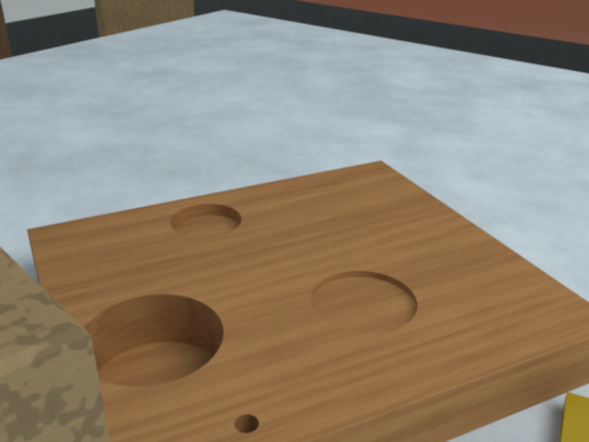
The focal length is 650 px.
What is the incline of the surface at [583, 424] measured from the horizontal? about 0 deg
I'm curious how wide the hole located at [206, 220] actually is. about 1.4 in
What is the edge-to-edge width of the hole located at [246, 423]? about 0.3 in
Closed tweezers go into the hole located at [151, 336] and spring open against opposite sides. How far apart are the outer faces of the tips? about 2.2 in
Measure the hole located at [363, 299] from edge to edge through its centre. about 1.7 in
